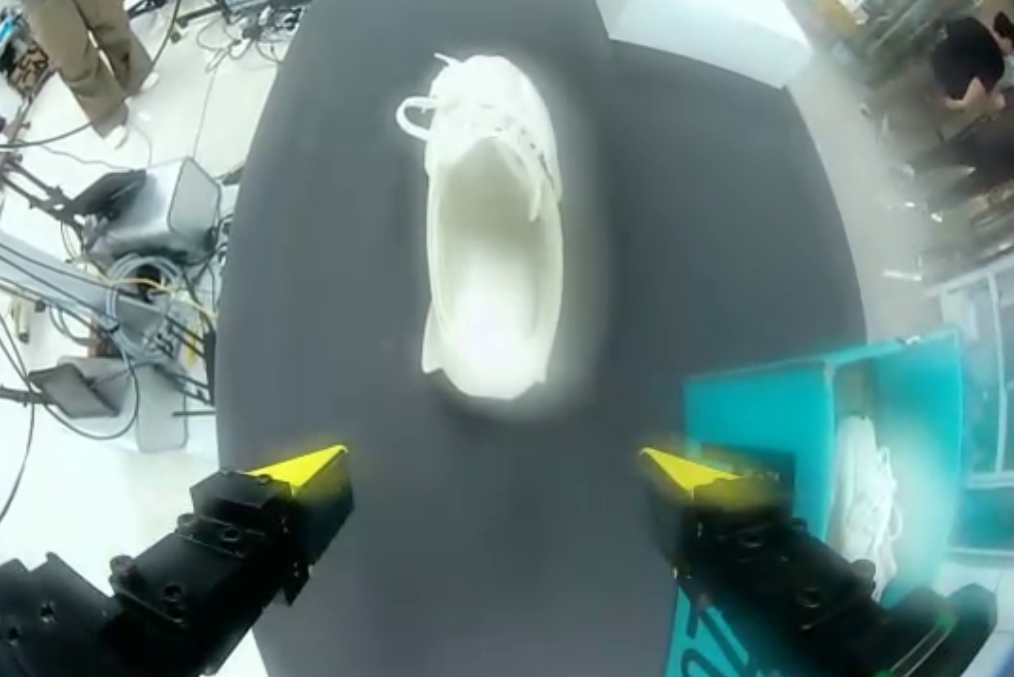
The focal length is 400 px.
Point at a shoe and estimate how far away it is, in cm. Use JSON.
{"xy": [488, 143], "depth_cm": 20.2}
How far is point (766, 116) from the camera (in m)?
0.398
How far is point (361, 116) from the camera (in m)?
0.335
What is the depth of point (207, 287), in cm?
88.7
